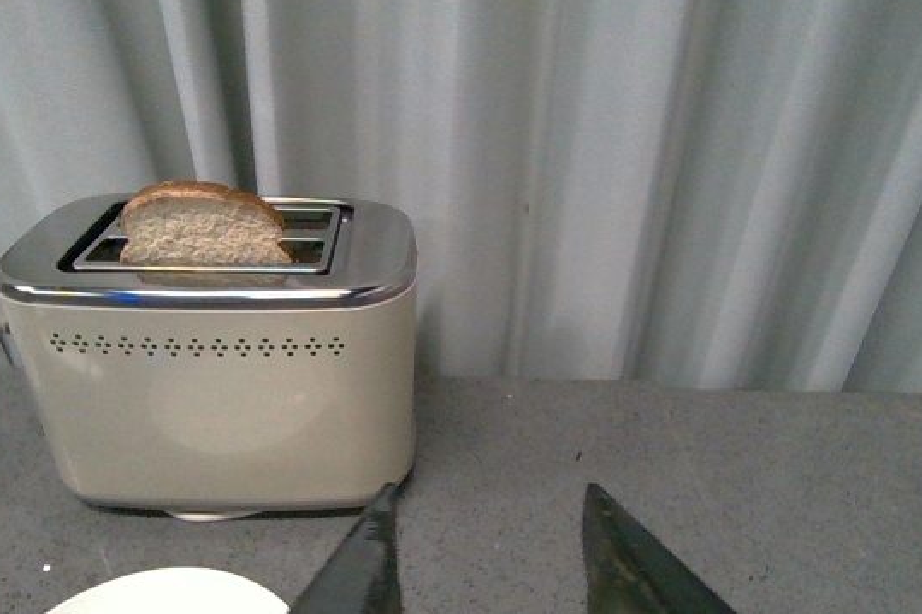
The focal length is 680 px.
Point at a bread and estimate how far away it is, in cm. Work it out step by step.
Pixel: (177, 221)
Opposite edges: (120, 224), (283, 224)
Size in pixels = 283 - 120 = 163 px
Real size ≈ 9.8 cm
Depth = focal length * real size / size in pixels = 680 * 9.8 / 163 = 40.9 cm
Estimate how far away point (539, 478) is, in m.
0.52
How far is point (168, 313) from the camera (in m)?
0.38
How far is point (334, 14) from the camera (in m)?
0.53
